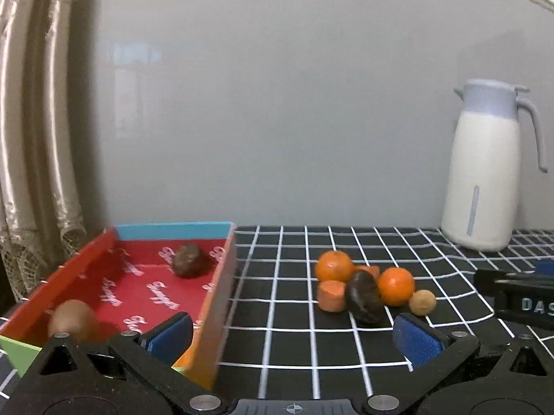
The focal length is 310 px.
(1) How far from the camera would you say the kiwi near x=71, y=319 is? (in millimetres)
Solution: around 186 millimetres
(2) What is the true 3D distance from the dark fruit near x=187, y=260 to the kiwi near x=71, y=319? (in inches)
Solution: around 6.2 inches
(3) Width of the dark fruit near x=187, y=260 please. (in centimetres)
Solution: around 4.3 centimetres
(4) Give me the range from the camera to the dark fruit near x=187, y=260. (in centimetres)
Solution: around 32.8 centimetres
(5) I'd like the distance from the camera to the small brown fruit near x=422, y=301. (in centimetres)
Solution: around 26.8 centimetres
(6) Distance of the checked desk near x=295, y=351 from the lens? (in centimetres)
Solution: around 23.6 centimetres
